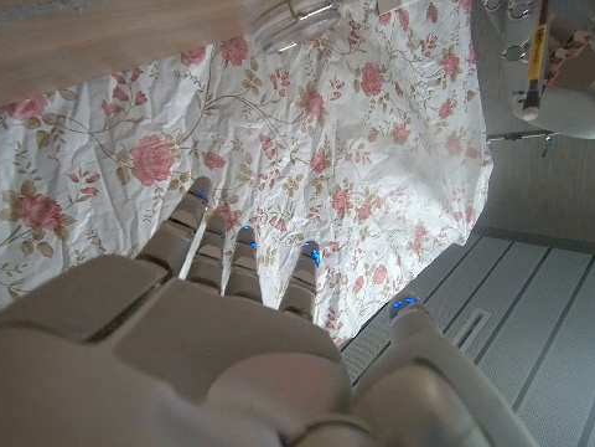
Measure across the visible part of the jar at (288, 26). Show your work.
Actual size ~ 6.2 cm
Edge pixels: (251, 26), (330, 26)
Size in the image = 330 - 251 = 79 px
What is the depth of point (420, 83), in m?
0.882
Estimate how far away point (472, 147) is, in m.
0.990
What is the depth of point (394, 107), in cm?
77.3
